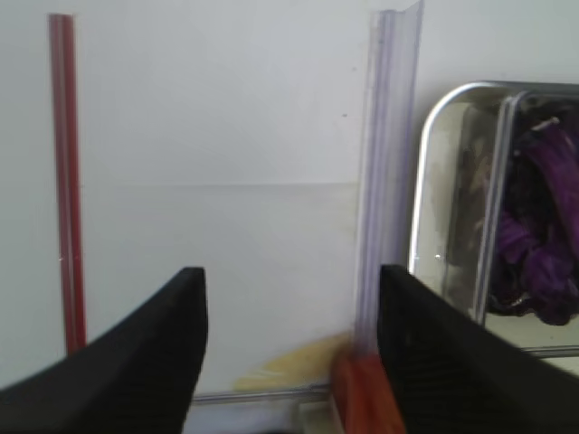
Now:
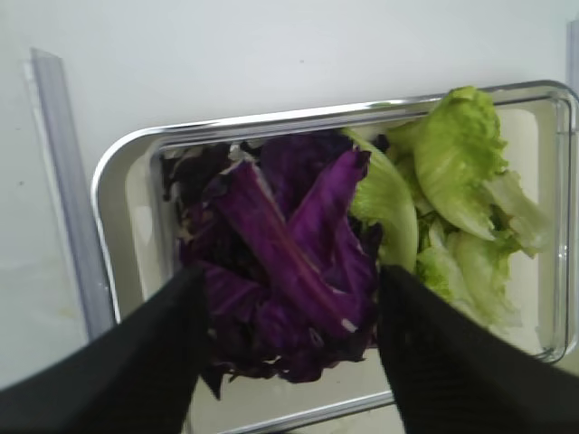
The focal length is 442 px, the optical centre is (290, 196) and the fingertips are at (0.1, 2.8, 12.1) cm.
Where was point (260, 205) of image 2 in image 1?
[568, 161]
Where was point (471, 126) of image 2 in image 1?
out of view
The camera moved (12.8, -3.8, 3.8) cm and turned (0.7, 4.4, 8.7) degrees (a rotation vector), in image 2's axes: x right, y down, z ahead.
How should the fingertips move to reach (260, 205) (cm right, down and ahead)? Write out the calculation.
Match in image 1: (568, 161)
Lens distortion: small
Corrected for the turn = (568, 161) rotated by (-0.7, -4.4, -8.7) degrees = (515, 130)
Parallax in x = 515 - 260 = 255 px
Pixels from centre = 515 - 290 = 225 px
Depth = (focal length * move right - pixels from centre * move ahead) / parallax = (442 * 12.8 - 225 * 3.8) / 255 = (5657.6 - 855) / 255 = 4802.6 / 255 = 18.8 cm
Right of the camera = (x - centre x) * depth / focal length = (260 - 290) * 18.8 / 442 = -1.3 cm
Down from the camera = (y - centre y) * depth / focal length = (205 - 196) * 18.8 / 442 = 0.4 cm
Offset = (right, down, depth) - fingertips = (-1.3, 0.4, 18.8) - (0.1, 2.8, 12.1) = (-1.4, -2.4, 6.7) cm
Would closing now pinch that exact spot? no
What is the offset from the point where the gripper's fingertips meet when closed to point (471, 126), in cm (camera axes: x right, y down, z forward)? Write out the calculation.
Match in image 1: out of view, so can't triangulate
Estimated depth ~ 17.8 cm
Right of the camera = (x - centre x) * depth / focal length = (471 - 290) * 17.8 / 442 = 7.3 cm
Down from the camera = (y - centre y) * depth / focal length = (126 - 196) * 17.8 / 442 = -2.8 cm
Offset = (right, down, depth) - fingertips = (7.3, -2.8, 17.8) - (0.1, 2.8, 12.1) = (7.2, -5.6, 5.7) cm
Would closing now pinch that exact spot? no
